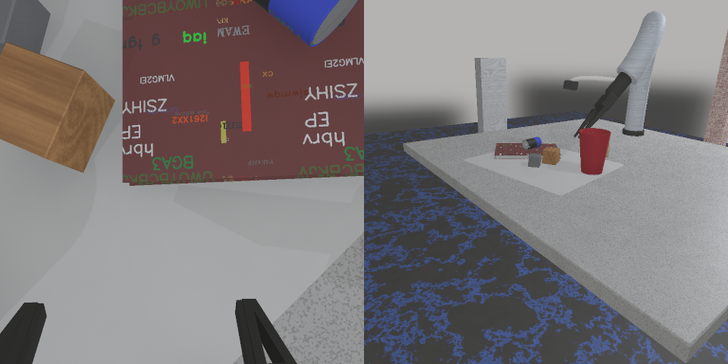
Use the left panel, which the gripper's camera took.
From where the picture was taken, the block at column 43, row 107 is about 18 cm away.
